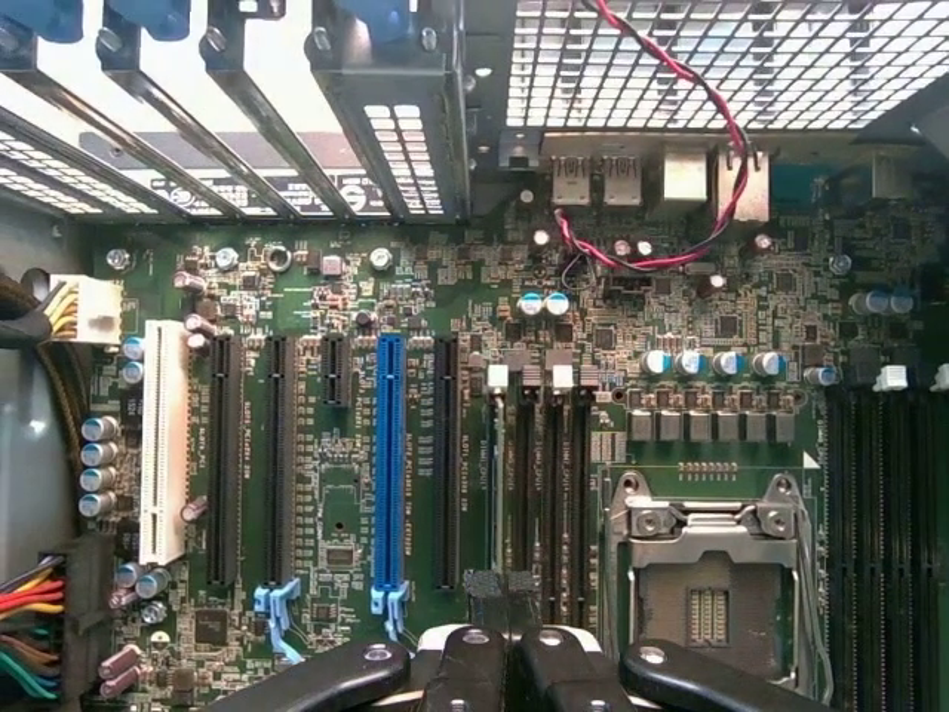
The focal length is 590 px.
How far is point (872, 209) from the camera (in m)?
0.207
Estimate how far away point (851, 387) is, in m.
0.199
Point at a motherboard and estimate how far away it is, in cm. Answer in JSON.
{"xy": [374, 419], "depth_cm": 21.8}
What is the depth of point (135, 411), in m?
0.213
